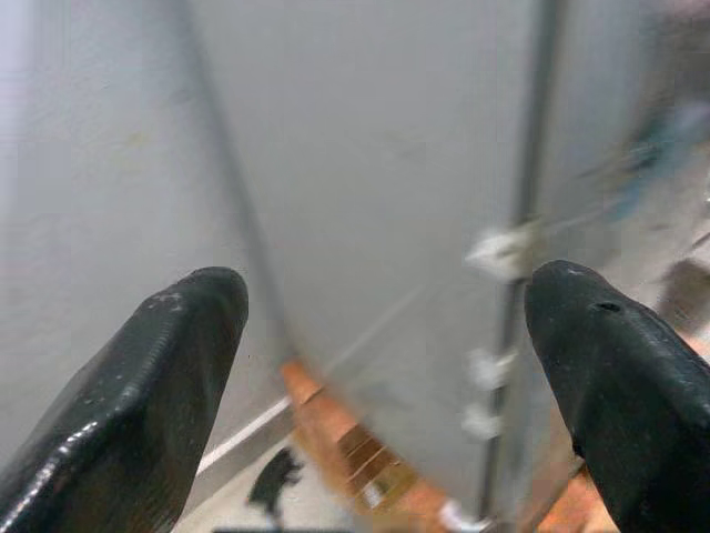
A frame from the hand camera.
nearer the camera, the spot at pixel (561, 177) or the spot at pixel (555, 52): the spot at pixel (555, 52)
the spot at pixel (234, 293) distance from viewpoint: 94 millimeters
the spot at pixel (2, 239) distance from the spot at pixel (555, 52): 577 millimeters
